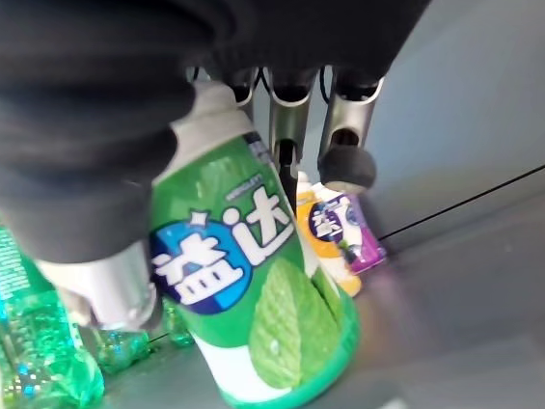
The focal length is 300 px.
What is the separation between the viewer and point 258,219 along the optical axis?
0.089 m

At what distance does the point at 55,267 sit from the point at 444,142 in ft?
1.123

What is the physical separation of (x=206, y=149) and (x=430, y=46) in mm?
306

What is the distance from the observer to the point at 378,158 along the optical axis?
1.116 feet

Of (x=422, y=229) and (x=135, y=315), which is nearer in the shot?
(x=135, y=315)

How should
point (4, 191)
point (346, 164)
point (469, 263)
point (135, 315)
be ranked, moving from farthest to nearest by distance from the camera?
point (469, 263) → point (346, 164) → point (135, 315) → point (4, 191)

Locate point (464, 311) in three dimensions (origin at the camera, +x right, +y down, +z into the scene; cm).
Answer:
(7.1, 4.0, 11.4)

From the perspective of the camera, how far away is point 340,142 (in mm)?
118

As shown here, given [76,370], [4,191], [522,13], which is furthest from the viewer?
[522,13]

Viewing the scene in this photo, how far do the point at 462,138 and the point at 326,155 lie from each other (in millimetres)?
259

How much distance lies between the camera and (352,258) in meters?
0.280

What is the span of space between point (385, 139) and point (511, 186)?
12.4 centimetres

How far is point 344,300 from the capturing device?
0.339ft

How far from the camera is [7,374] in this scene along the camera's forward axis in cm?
19.7

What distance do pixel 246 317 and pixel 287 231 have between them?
0.029 metres

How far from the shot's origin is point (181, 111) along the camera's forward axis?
61 mm

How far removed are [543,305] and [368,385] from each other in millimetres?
58

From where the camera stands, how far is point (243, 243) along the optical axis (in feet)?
0.285

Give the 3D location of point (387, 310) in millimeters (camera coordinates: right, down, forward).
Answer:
(58, 54, 155)

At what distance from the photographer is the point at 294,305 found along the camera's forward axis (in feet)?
0.297

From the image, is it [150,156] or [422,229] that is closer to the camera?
[150,156]

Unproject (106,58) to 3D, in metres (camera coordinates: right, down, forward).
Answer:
(-0.024, -0.021, 0.045)
